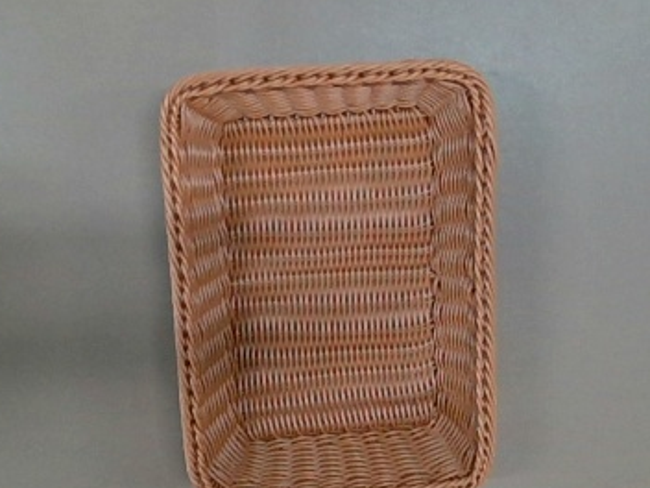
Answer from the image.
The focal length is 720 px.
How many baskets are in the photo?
One basket

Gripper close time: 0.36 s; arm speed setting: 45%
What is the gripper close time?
The gripper close time is 0.36 s.

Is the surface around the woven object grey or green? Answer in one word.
Grey

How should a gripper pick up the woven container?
Grip it firmly but gently by its braided rim and lift it level.

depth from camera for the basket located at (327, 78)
52.4 centimeters.

